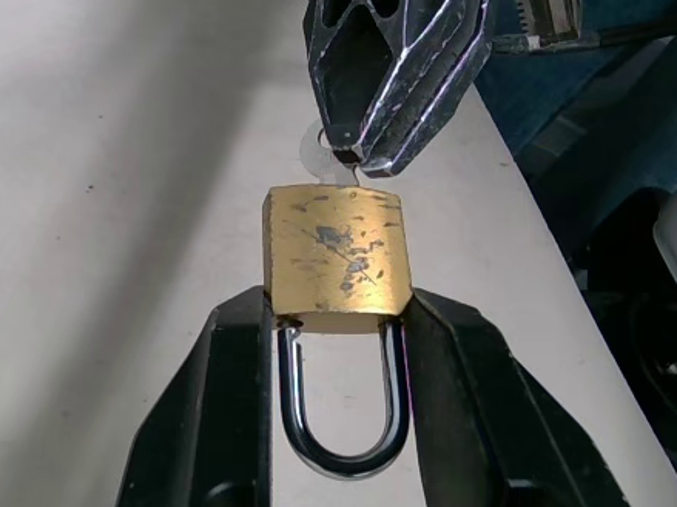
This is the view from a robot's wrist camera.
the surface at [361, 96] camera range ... 10 centimetres
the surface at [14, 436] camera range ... 13 centimetres
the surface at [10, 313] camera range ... 15 centimetres
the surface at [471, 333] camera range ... 8 centimetres
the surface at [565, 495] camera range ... 6 centimetres
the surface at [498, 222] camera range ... 27 centimetres
